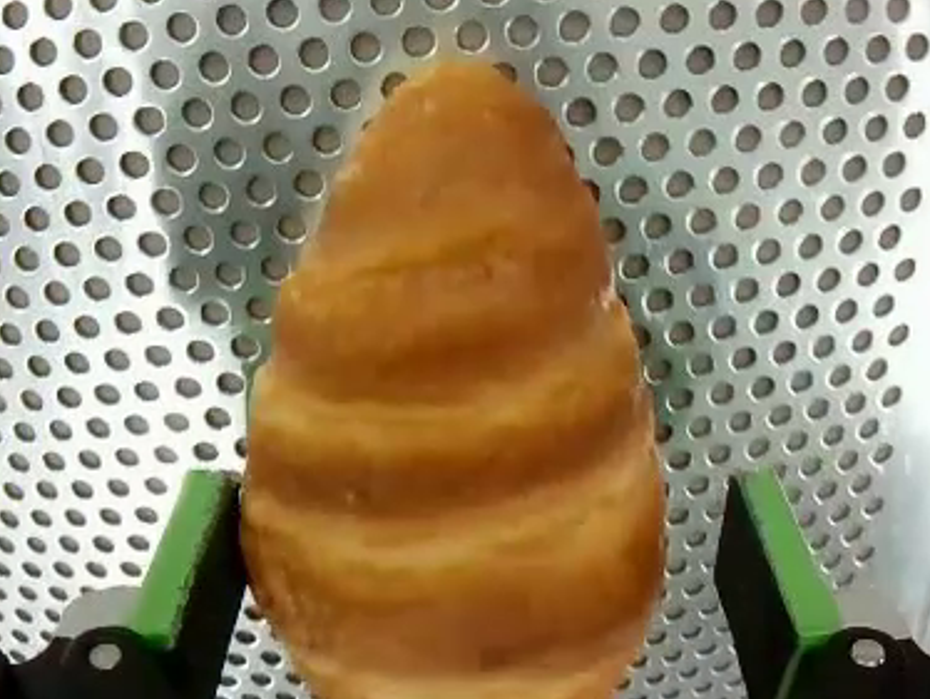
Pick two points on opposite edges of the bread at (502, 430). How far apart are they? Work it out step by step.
True size ≈ 5.9 cm
Endpoints: (247, 430), (655, 430)
Size in pixels = 655 − 247 = 408 px
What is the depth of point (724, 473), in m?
0.171
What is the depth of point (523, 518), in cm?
11.5
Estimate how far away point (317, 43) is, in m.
0.138
